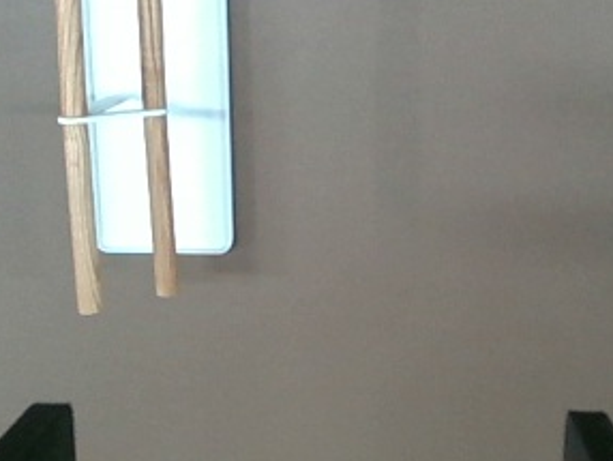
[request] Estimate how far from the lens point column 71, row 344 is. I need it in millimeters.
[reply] 675 millimeters
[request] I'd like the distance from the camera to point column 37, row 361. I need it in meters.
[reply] 0.682 meters
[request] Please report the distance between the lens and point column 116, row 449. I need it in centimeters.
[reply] 69.5 centimeters
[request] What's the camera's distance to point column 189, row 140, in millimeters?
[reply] 614 millimeters
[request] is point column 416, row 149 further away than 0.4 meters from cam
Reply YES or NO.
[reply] YES
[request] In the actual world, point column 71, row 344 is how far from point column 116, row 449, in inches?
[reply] 3.7 inches
